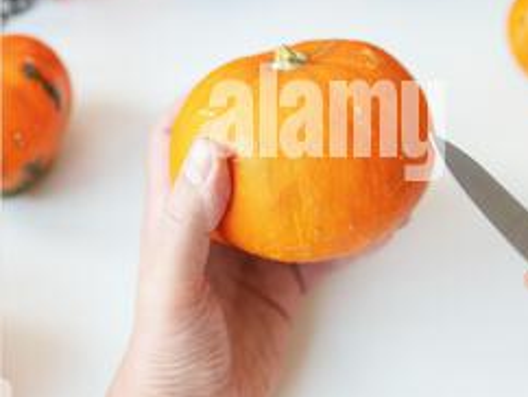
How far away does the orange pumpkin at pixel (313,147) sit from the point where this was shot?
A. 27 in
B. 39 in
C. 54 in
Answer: A. 27 in
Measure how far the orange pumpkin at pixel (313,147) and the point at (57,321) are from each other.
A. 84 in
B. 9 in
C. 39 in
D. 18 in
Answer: B. 9 in
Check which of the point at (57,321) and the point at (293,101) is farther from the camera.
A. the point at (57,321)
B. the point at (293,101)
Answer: A. the point at (57,321)
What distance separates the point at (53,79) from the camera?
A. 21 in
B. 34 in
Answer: B. 34 in
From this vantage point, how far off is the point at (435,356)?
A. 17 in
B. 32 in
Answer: B. 32 in
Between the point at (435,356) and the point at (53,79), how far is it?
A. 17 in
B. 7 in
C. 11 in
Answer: C. 11 in
